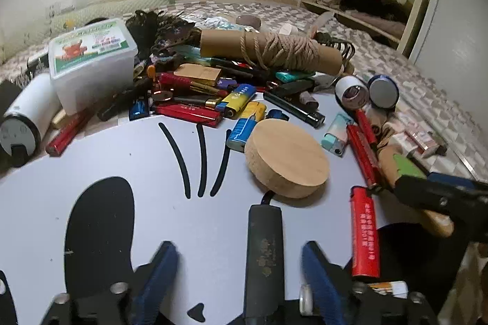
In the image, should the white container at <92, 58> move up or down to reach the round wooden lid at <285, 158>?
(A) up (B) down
(B) down
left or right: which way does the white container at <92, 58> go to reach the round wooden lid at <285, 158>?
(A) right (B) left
(A) right
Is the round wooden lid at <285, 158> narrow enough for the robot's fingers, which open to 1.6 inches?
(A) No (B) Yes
(A) No
